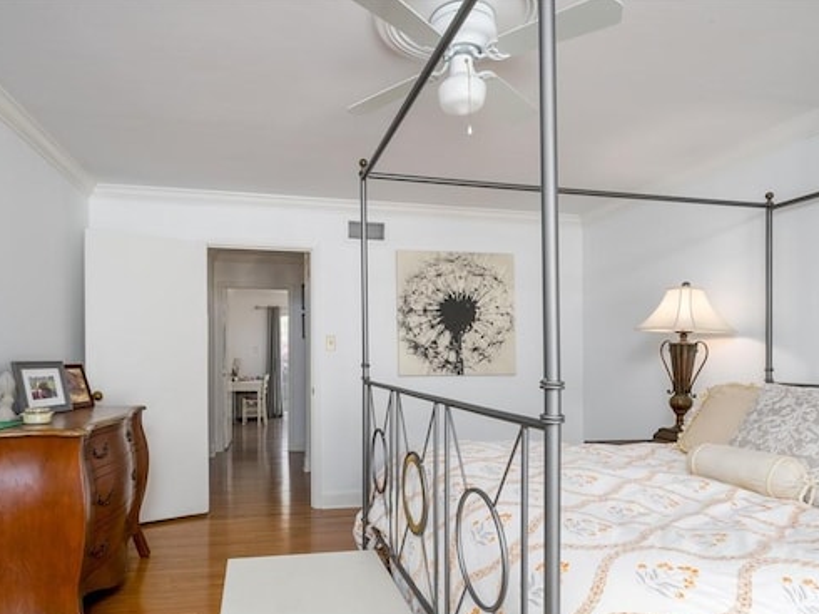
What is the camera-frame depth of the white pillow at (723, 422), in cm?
220.1
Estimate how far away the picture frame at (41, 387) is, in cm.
257.6
